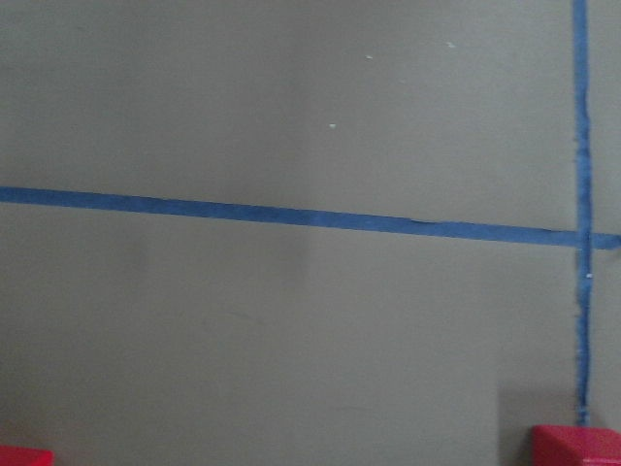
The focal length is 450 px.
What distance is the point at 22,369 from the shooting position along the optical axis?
275mm

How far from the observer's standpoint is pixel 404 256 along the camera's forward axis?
28.3 centimetres

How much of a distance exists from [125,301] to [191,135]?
4.39 inches

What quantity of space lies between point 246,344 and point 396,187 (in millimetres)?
135

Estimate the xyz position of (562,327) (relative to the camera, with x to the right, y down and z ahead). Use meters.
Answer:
(0.157, 0.057, 0.281)

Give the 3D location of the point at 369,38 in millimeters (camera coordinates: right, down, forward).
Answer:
(38, -128, 292)

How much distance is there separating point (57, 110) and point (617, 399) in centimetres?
39.6

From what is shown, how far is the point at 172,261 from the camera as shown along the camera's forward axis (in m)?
0.281

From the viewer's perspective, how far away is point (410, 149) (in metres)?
0.288

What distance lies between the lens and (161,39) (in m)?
0.291

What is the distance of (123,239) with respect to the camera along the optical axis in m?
0.282

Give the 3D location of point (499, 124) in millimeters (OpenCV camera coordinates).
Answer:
(121, -71, 289)

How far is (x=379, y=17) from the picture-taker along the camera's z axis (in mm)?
293

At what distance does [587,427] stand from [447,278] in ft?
0.411

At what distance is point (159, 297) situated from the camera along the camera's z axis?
0.280m

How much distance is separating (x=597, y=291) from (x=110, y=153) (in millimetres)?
319

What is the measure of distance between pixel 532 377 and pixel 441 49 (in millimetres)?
215

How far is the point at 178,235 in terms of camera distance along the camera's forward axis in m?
0.282
